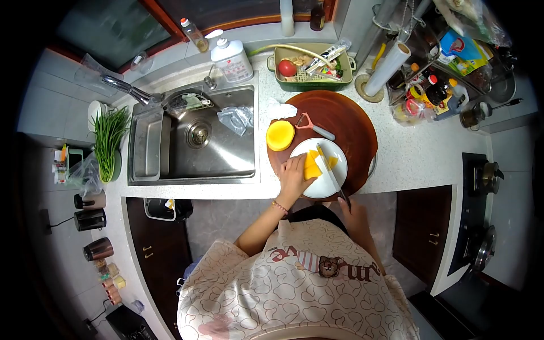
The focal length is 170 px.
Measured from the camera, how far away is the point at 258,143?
64.2 cm

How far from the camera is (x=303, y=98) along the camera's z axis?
0.584 m

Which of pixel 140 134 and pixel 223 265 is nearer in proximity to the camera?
pixel 223 265

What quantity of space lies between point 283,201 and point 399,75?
66.4cm

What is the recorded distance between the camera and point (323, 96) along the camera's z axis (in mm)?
575

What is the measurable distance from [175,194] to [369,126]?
827 millimetres

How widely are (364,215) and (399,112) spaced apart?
473 millimetres

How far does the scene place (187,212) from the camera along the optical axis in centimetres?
82.9

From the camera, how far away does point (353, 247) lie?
0.296m

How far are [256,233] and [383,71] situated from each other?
655 millimetres

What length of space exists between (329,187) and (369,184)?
0.191 meters

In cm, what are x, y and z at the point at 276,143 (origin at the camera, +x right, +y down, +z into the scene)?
(-1.2, -9.8, 53.6)

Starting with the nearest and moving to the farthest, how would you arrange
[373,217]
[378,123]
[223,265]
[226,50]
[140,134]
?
[223,265], [226,50], [378,123], [140,134], [373,217]

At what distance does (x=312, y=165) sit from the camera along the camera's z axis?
57.6 cm

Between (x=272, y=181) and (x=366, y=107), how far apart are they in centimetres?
48.7

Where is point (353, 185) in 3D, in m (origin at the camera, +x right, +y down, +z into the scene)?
(0.251, 0.037, 0.564)

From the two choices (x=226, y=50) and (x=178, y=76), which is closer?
(x=226, y=50)

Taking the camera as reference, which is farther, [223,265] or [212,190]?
[212,190]

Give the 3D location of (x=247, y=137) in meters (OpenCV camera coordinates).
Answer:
(-0.167, -0.187, 0.848)

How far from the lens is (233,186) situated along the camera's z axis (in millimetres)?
636

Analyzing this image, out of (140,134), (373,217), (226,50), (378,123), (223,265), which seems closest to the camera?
(223,265)

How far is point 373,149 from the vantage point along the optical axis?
0.572 metres

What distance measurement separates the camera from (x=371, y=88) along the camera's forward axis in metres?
0.566
